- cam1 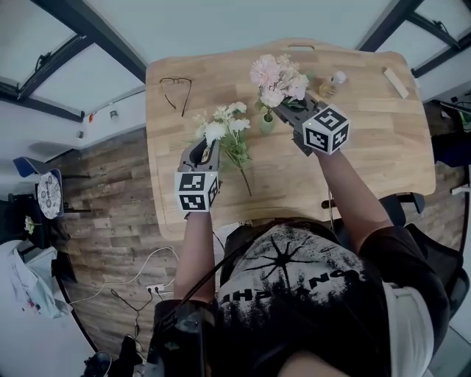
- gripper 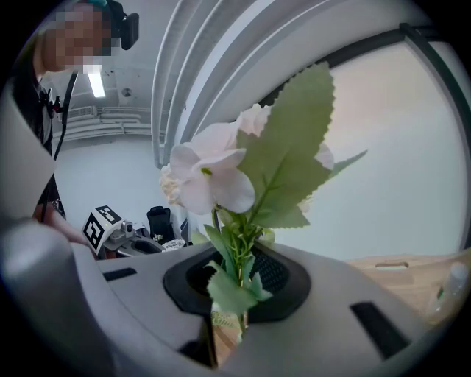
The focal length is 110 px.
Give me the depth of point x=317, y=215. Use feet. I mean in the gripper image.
2.1 feet from the camera.

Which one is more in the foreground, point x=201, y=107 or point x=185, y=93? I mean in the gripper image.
Going with point x=185, y=93.

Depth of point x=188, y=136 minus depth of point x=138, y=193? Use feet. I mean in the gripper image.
Approximately -1.2 feet.

